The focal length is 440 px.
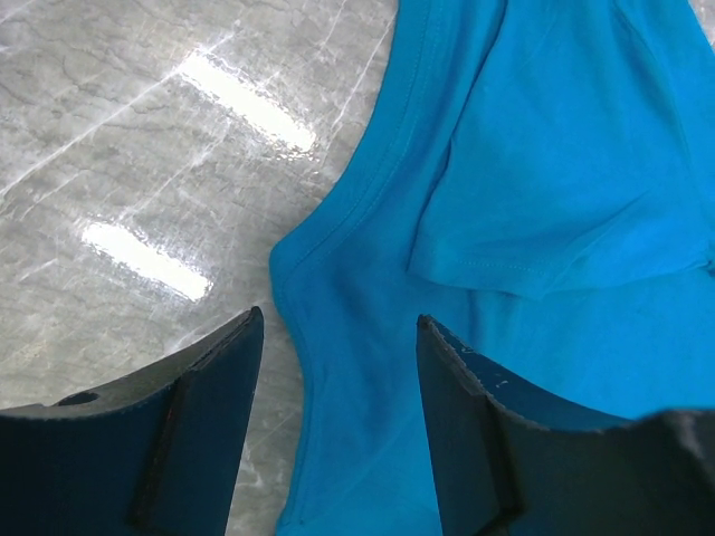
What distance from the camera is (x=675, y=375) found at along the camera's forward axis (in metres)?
0.292

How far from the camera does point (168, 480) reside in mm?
77

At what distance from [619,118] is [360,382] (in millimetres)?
200

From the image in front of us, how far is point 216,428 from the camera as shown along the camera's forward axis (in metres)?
0.103

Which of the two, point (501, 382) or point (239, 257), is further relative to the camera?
point (239, 257)

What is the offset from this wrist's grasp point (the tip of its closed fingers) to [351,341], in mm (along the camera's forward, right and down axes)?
(84, 4, 20)

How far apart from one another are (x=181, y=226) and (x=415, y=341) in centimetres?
13.4

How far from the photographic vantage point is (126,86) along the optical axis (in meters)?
0.191

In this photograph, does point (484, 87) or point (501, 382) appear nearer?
point (501, 382)

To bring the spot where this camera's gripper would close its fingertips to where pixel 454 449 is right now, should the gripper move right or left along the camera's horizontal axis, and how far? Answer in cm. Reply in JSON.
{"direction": "right", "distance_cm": 2.7}

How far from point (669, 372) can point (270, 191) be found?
28.5cm

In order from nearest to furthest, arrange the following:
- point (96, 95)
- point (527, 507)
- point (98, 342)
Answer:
point (527, 507), point (96, 95), point (98, 342)

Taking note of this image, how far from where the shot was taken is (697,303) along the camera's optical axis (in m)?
0.280

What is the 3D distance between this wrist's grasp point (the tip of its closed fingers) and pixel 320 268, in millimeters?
76

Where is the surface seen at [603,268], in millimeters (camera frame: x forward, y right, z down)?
(241, 138, -1)

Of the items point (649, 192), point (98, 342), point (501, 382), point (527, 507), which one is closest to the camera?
point (527, 507)

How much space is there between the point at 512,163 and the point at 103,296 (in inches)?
8.49

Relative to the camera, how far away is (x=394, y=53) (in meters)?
0.208

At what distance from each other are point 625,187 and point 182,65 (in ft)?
0.779

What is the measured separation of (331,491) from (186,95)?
22.4 centimetres

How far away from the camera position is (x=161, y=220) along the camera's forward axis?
206 millimetres

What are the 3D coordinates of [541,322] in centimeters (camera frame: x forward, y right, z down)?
(25.8, 11.0, 3.0)

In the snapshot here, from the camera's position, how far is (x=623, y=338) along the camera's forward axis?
275 mm

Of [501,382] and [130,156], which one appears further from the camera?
[130,156]

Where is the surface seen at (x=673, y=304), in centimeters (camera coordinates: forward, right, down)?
(27.7, 20.3, 2.1)

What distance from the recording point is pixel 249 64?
199 millimetres

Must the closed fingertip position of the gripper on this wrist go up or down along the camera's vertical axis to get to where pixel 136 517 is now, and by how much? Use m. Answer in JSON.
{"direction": "down", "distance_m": 0.023}
